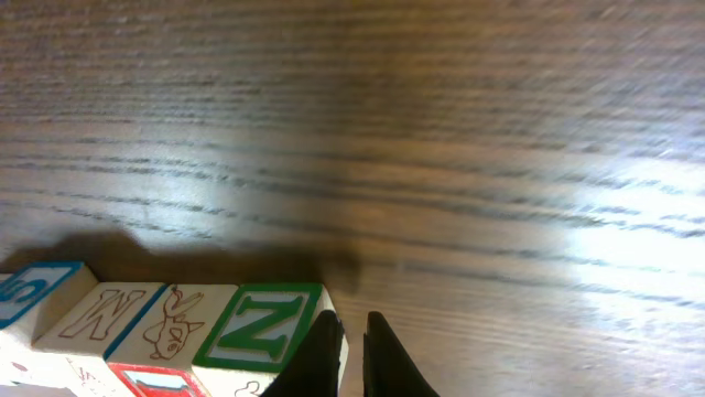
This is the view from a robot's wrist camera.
please estimate depth for the surface at [475, 358]
(Unit: metres) A rough figure will do. Format: JSON

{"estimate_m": 0.11}

Check whether the surface at [441, 345] lies at a greater depth than the surface at [143, 102]. Format: JSON

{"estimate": true}

So how far away from us is the surface at [592, 251] in this picture, in metres? A rough figure will do. Format: JSON

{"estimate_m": 0.08}

How far off is the surface at [673, 208] from whoever took this picture, in metres? A rough figure will do. Format: JSON

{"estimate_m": 0.07}

Which one is closer to the lens, the surface at [114, 372] or the surface at [583, 116], in this image? Format: JSON

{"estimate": "surface at [583, 116]"}

How far is the surface at [475, 358] away from the surface at [592, 251], in metres? A rough figure will do. Format: JSON

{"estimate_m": 0.05}

